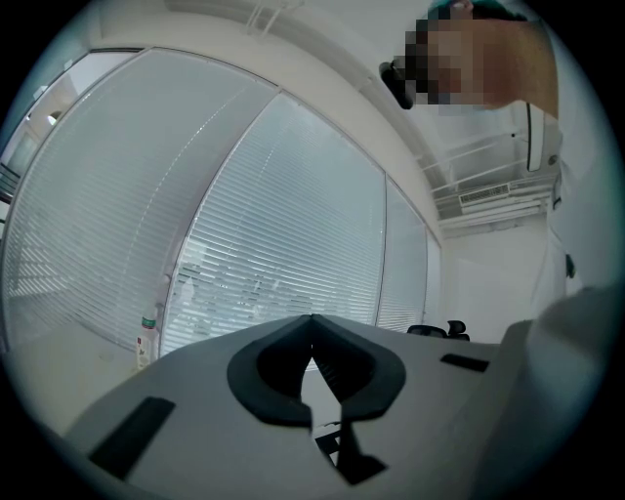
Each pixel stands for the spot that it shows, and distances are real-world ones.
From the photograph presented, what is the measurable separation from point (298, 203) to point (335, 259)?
348 mm

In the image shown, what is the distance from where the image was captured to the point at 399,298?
46.67 inches

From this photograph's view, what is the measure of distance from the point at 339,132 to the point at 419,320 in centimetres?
223.7

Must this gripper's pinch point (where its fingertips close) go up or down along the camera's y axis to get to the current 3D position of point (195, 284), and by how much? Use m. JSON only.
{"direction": "down", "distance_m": 0.067}

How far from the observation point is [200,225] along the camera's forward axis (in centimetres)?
44.3

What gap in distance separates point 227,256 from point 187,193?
0.907 feet

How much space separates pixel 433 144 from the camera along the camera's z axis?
68.96 inches

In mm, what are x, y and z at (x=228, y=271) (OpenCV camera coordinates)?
(-305, 83, 485)

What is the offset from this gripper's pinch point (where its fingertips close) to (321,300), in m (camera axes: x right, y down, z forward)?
(0.036, 0.200, 0.593)

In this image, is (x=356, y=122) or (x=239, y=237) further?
(x=356, y=122)

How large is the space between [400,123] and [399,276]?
8.037 feet

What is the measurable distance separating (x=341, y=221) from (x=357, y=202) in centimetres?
24.3

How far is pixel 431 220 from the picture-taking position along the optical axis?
2323 millimetres

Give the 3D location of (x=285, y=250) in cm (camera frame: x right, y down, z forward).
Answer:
(-11.7, 0.6, 62.7)

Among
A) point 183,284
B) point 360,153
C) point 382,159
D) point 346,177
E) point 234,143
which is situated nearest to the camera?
point 183,284

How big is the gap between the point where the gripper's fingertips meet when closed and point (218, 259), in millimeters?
498

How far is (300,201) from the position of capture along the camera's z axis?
27.48 inches

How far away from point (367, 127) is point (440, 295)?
3559 mm

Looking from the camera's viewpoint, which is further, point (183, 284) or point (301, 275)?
point (301, 275)

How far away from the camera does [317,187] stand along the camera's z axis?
77.4 cm

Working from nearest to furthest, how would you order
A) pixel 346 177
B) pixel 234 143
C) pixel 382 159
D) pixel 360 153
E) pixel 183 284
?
pixel 183 284 → pixel 234 143 → pixel 346 177 → pixel 360 153 → pixel 382 159

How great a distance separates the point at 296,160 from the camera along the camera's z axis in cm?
71.1

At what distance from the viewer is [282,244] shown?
622 mm

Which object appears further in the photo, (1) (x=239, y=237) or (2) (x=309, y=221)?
(2) (x=309, y=221)

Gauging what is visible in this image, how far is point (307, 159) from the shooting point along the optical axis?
2.476ft

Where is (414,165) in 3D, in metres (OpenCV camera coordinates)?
(1.882, -1.551, 2.192)

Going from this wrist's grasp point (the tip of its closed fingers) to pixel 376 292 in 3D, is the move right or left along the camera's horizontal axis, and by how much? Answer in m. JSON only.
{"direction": "right", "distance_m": 0.442}
